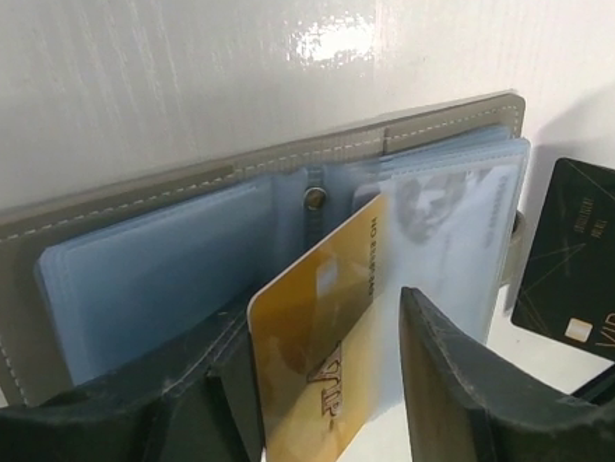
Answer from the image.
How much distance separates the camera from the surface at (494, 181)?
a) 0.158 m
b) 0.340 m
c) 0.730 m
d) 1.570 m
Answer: a) 0.158 m
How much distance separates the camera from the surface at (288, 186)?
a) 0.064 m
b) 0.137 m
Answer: b) 0.137 m
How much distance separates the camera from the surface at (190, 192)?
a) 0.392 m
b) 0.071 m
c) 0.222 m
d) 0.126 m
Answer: d) 0.126 m
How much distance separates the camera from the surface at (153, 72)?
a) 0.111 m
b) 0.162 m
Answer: a) 0.111 m
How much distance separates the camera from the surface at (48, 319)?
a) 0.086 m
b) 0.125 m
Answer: b) 0.125 m
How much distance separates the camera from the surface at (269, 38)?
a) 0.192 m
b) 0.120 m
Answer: b) 0.120 m
